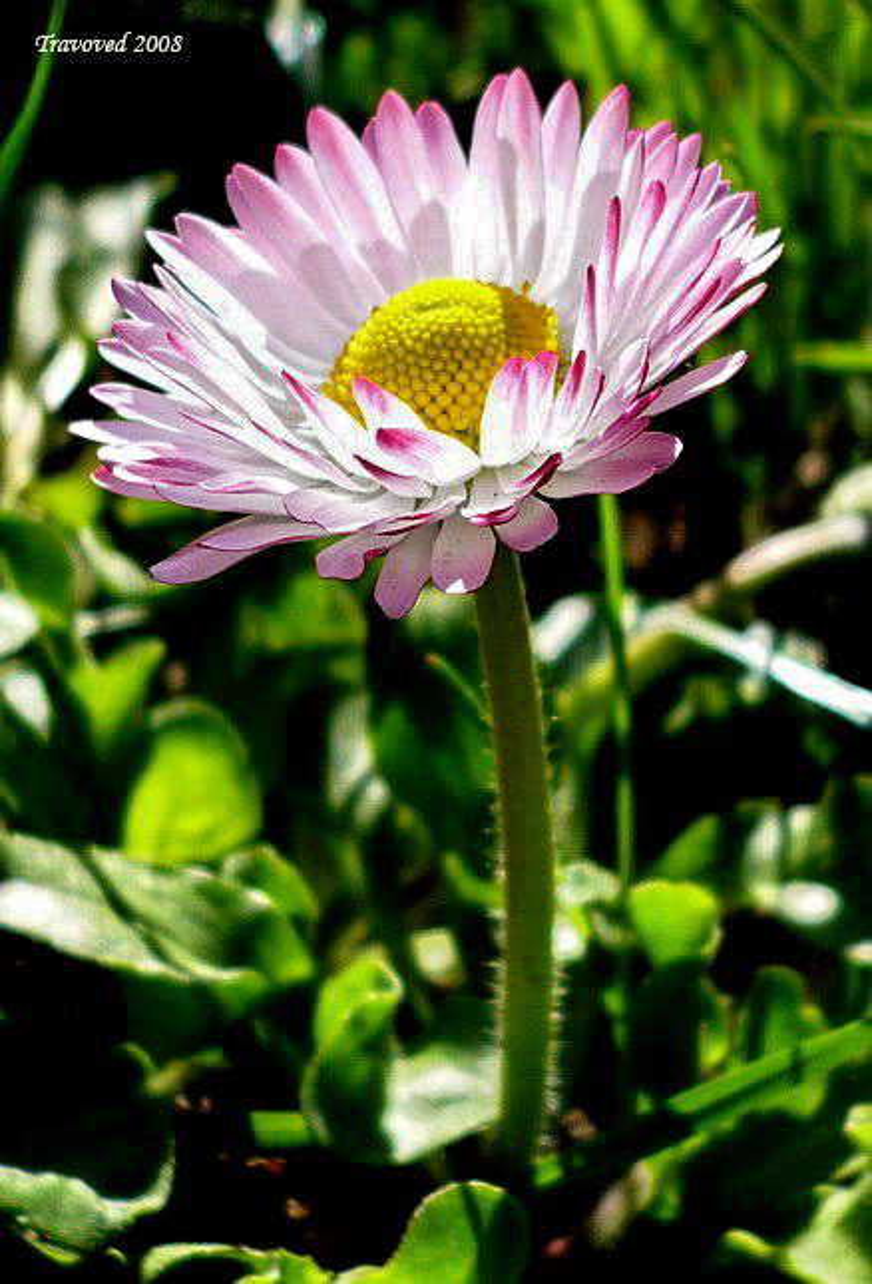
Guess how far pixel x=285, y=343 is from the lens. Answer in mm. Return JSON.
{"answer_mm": 87}
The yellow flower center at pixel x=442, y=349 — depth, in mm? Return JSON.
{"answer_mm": 79}
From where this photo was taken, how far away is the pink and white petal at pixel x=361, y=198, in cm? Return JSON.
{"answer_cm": 8.6}
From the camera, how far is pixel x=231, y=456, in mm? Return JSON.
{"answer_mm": 75}
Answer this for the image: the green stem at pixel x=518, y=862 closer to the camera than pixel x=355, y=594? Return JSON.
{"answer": true}
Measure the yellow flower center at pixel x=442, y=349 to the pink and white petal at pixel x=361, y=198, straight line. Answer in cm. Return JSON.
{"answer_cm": 1.0}
